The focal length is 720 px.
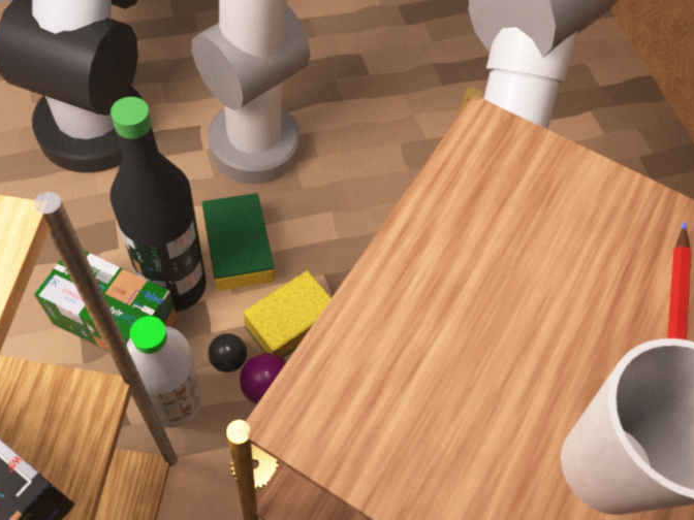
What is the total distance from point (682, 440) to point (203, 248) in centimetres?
62.8

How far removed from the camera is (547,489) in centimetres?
35.8

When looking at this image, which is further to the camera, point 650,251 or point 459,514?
point 650,251

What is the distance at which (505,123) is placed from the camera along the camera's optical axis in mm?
474

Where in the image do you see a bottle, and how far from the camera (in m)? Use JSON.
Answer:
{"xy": [155, 209], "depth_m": 0.654}

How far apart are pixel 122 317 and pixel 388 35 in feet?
1.961

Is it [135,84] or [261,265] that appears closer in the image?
[261,265]

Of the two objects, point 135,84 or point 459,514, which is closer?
point 459,514

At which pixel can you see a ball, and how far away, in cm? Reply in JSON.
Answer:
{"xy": [259, 375], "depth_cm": 73.7}

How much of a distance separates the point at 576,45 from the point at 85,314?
0.808m

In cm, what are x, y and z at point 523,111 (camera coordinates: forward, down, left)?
(62.1, -12.6, -15.0)

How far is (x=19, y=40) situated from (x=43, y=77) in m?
0.045

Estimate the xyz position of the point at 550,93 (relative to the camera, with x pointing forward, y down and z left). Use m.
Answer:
(0.624, -0.143, -0.174)

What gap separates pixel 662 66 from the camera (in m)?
1.053

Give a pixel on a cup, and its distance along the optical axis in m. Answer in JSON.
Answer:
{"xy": [671, 430], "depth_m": 0.348}

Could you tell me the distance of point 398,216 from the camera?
0.430 metres

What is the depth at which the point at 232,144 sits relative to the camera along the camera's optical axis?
905mm

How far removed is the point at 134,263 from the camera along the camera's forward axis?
0.744 meters

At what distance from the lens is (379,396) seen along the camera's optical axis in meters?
0.374

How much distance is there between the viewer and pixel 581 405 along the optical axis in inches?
15.01
